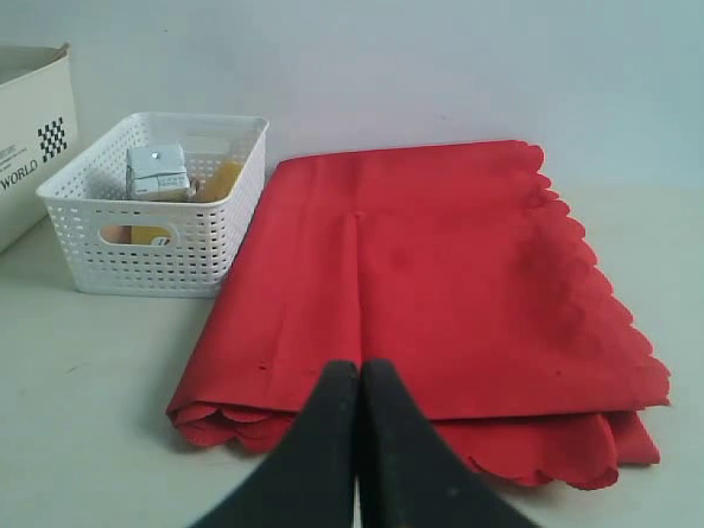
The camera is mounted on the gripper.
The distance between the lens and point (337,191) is 62.6 cm.
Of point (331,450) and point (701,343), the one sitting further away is point (701,343).
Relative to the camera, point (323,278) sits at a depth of 48.6 cm.
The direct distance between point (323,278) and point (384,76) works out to 26.4 cm.
